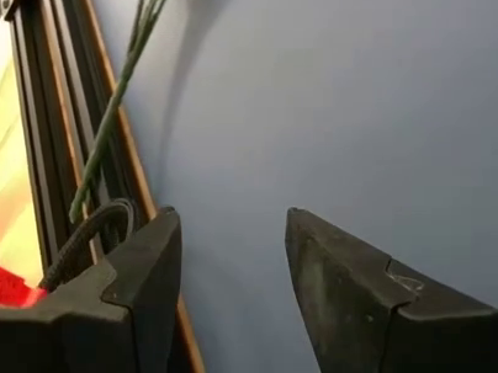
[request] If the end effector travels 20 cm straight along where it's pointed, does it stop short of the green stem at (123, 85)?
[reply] No.
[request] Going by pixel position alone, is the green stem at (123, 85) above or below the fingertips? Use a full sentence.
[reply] The green stem at (123, 85) appears above the fingertips in the picture.
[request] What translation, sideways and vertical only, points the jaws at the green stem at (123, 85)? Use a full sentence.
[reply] To aim the arm at the green stem at (123, 85), jog it 4.6 cm left and 2.2 cm up.
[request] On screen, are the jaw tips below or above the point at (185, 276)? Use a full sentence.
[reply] The jaw tips appear above the point at (185, 276) in the camera image.
